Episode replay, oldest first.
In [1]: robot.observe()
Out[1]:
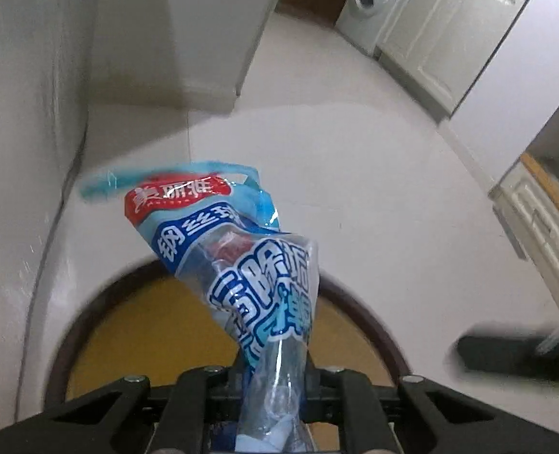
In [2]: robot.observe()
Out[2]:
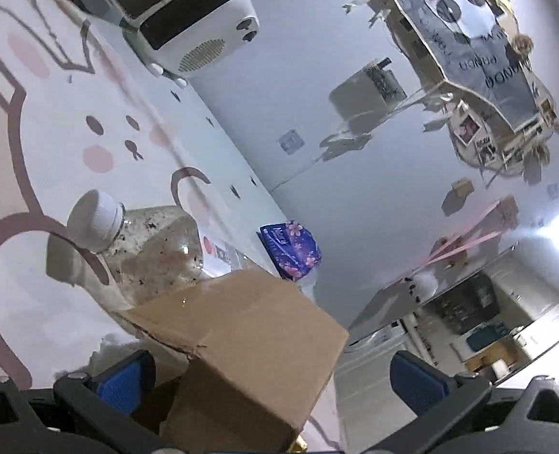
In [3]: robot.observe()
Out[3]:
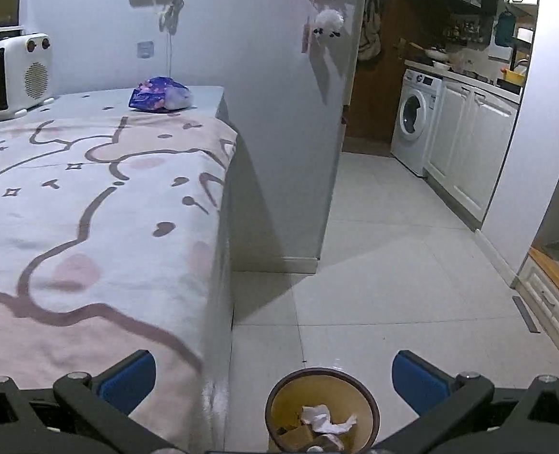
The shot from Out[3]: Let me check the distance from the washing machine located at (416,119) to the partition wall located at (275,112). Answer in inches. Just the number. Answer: 75.5
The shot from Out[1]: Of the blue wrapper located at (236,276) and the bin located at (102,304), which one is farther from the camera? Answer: bin
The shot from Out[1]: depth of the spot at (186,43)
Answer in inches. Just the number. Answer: 29.7
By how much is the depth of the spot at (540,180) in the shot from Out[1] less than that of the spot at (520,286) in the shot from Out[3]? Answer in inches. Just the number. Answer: 16.9
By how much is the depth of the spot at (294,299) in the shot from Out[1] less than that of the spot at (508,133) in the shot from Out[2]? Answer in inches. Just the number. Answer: 31.7
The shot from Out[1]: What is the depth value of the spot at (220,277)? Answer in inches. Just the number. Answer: 4.8
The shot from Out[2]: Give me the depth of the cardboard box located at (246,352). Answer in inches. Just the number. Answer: 5.4
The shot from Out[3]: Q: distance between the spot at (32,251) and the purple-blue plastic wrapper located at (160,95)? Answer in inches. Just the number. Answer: 21.0
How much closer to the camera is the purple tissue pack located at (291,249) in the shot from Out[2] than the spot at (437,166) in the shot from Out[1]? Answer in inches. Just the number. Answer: 25.0
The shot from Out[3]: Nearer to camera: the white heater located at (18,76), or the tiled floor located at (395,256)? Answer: white heater
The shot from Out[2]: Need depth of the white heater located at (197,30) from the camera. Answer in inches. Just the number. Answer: 22.8
